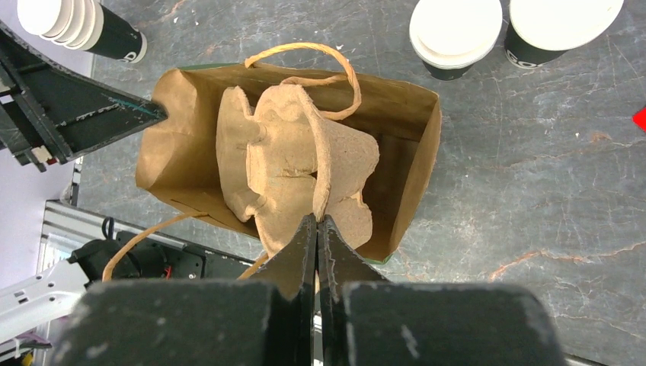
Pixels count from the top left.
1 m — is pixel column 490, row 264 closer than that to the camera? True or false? True.
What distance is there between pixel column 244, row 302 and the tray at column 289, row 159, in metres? ~0.18 m.
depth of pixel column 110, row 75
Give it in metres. ~0.63 m.
